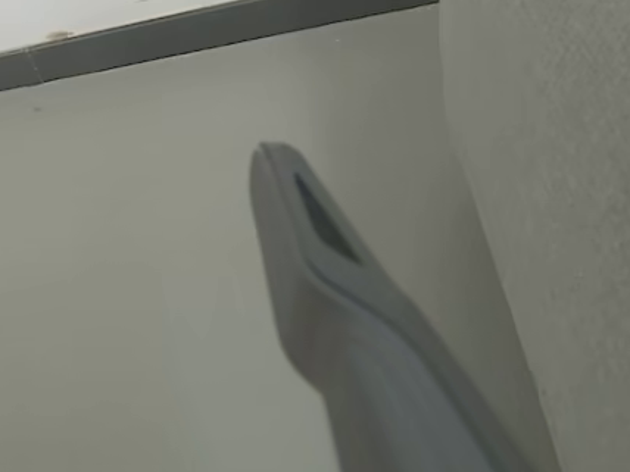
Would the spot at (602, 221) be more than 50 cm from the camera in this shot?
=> No
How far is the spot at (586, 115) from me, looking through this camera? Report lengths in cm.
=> 24.4 cm
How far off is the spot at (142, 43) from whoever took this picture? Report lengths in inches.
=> 24.5 in
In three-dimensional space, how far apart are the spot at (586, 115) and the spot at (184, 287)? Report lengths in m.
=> 0.319 m
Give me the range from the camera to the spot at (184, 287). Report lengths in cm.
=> 50.9 cm
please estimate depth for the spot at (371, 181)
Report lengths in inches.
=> 21.6 in
